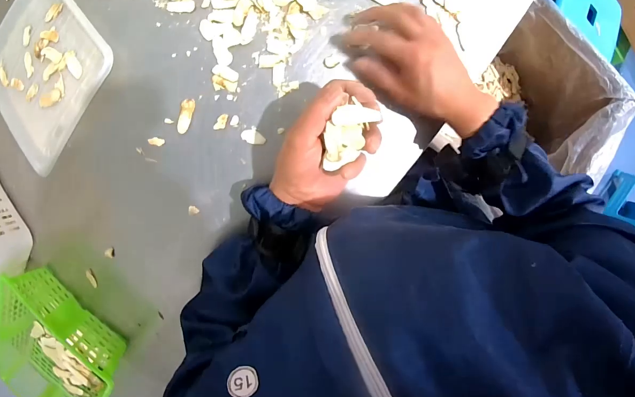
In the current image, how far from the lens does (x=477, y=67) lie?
1.196 feet

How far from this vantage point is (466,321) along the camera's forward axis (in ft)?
0.548

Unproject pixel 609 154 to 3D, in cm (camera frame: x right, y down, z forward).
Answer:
(56.1, -5.7, 44.9)

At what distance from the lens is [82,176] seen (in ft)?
1.174

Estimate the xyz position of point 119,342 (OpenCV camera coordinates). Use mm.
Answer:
(-291, 221, 385)

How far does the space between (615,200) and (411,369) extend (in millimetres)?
1632

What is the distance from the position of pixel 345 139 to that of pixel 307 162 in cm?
4.2

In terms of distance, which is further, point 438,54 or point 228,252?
point 228,252

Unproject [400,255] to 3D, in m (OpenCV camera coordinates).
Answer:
(0.058, 0.041, 0.227)

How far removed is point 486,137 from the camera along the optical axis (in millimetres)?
299

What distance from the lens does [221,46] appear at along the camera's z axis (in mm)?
339

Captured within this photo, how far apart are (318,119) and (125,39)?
0.281 meters

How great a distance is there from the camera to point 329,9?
337 mm

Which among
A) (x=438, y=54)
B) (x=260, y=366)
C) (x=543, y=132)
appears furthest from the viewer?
(x=543, y=132)

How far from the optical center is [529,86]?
719mm

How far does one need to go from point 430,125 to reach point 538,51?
493 mm

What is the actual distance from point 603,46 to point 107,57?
1.071 m

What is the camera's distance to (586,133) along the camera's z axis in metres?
0.483

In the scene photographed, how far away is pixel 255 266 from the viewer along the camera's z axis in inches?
12.78

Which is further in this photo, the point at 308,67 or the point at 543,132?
the point at 543,132

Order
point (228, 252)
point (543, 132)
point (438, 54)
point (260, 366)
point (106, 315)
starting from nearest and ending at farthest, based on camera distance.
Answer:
point (260, 366) → point (438, 54) → point (228, 252) → point (106, 315) → point (543, 132)

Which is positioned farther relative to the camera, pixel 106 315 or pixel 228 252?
pixel 106 315

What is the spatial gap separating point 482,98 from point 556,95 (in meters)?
0.552
